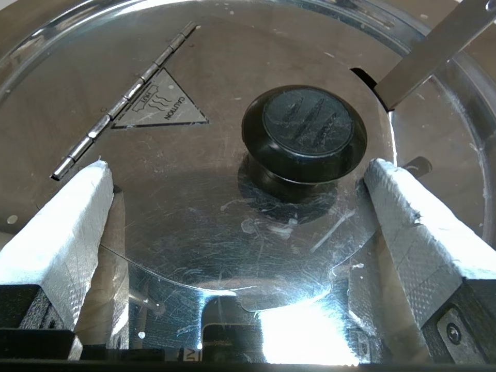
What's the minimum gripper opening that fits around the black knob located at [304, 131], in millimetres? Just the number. 43
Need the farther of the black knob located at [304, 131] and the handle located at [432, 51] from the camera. handle
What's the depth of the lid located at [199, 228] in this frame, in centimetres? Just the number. 12.3
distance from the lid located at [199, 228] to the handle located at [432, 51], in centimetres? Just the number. 12.1
